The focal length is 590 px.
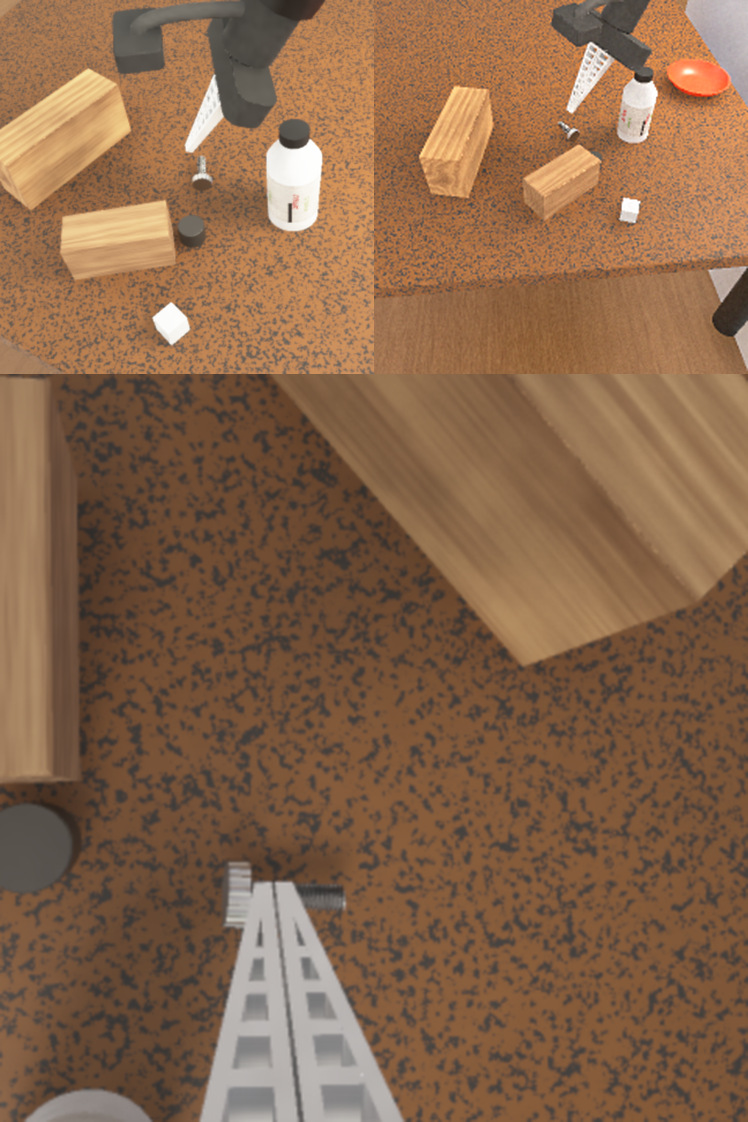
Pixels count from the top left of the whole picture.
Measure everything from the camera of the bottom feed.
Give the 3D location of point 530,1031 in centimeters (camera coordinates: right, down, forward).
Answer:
(5.9, 11.4, 25.2)

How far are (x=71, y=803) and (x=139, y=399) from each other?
15.8 centimetres

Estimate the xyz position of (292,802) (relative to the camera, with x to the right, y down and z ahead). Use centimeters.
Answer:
(-3.4, 2.1, 22.4)

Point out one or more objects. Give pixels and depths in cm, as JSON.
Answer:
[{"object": "bolt", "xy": [243, 892], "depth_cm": 19.2}, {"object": "cylinder", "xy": [29, 846], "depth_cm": 16.9}]

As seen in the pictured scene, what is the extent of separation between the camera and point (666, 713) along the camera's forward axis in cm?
28.6

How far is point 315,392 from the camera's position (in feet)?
0.74

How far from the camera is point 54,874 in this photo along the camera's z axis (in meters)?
0.17

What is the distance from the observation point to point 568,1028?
257 millimetres

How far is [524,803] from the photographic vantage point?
10.20 inches

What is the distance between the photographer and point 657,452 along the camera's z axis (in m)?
0.19

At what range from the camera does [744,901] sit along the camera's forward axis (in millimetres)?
292

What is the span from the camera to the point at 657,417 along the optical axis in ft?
0.62
